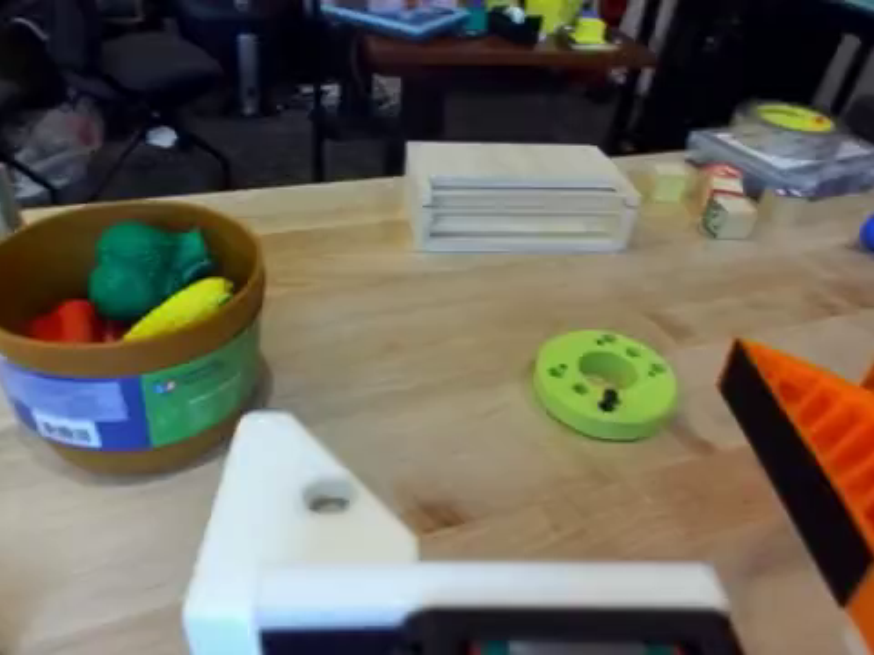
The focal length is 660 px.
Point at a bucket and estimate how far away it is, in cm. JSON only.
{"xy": [133, 403], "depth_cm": 30.9}
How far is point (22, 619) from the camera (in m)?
0.29
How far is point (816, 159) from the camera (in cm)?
68.7
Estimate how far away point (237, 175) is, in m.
2.67
